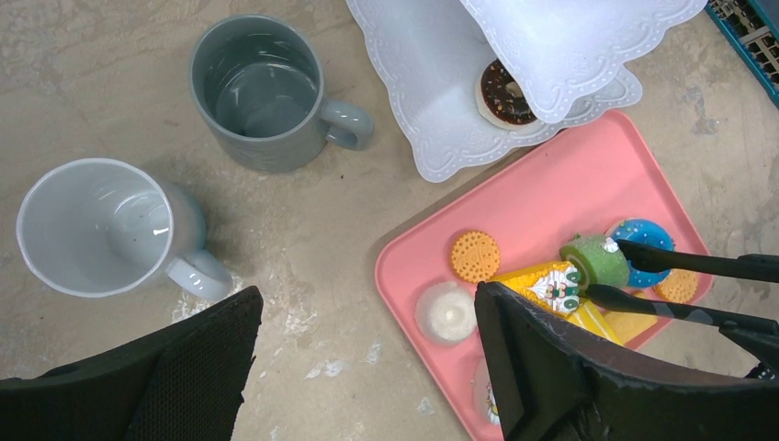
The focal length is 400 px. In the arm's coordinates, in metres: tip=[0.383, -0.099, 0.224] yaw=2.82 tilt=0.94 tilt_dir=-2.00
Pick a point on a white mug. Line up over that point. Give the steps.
White mug: pixel (112, 224)
Where the gripper would land: (351, 275)
Error right in the image ≈ -0.194 m
Error up in the image ≈ 0.040 m
Image right, in the arm's axes = (cos(yaw), sin(yaw)) = (cos(2.82), sin(2.82)) = (-0.949, 0.316)
Image up, in the arm's axes = (-sin(yaw), cos(yaw)) = (-0.316, -0.949)
Move = error right · image right + error up · image up = -0.194 · (-0.949, 0.316) + 0.040 · (-0.316, -0.949) = (0.171, -0.099) m
Goal = tip + move = (0.383, -0.099) + (0.171, -0.099) = (0.554, -0.198) m
Length of the move = √(0.171² + (-0.099)²) = 0.198 m
Lined up before moving (within 0.02 m)? 0.198 ≥ 0.02, so no
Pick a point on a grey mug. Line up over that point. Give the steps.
Grey mug: pixel (268, 114)
Where the gripper would land: (351, 275)
Error right in the image ≈ -0.075 m
Error up in the image ≈ 0.140 m
Image right, in the arm's axes = (cos(yaw), sin(yaw)) = (cos(2.82), sin(2.82)) = (-0.949, 0.316)
Image up, in the arm's axes = (-sin(yaw), cos(yaw)) = (-0.316, -0.949)
Move = error right · image right + error up · image up = -0.075 · (-0.949, 0.316) + 0.140 · (-0.316, -0.949) = (0.027, -0.157) m
Goal = tip + move = (0.383, -0.099) + (0.027, -0.157) = (0.410, -0.256) m
Length of the move = √(0.027² + (-0.157)²) = 0.159 m
Lined up before moving (within 0.02 m)? 0.159 ≥ 0.02, so no
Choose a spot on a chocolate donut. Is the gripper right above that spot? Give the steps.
Chocolate donut: pixel (499, 92)
Where the gripper would land: (351, 275)
Error right in the image ≈ 0.127 m
Error up in the image ≈ 0.163 m
Image right, in the arm's axes = (cos(yaw), sin(yaw)) = (cos(2.82), sin(2.82)) = (-0.949, 0.316)
Image up, in the arm's axes = (-sin(yaw), cos(yaw)) = (-0.316, -0.949)
Move = error right · image right + error up · image up = 0.127 · (-0.949, 0.316) + 0.163 · (-0.316, -0.949) = (-0.172, -0.115) m
Goal = tip + move = (0.383, -0.099) + (-0.172, -0.115) = (0.211, -0.214) m
Length of the move = √((-0.172)² + (-0.115)²) = 0.207 m
Lined up (within 0.02 m)? 0.207 ≥ 0.02, so no
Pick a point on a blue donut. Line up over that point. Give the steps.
Blue donut: pixel (637, 230)
Where the gripper would land: (351, 275)
Error right in the image ≈ 0.267 m
Error up in the image ≈ 0.044 m
Image right, in the arm's axes = (cos(yaw), sin(yaw)) = (cos(2.82), sin(2.82)) = (-0.949, 0.316)
Image up, in the arm's axes = (-sin(yaw), cos(yaw)) = (-0.316, -0.949)
Move = error right · image right + error up · image up = 0.267 · (-0.949, 0.316) + 0.044 · (-0.316, -0.949) = (-0.267, 0.043) m
Goal = tip + move = (0.383, -0.099) + (-0.267, 0.043) = (0.116, -0.056) m
Length of the move = √((-0.267)² + 0.043²) = 0.270 m
Lined up before moving (within 0.02 m)? 0.270 ≥ 0.02, so no
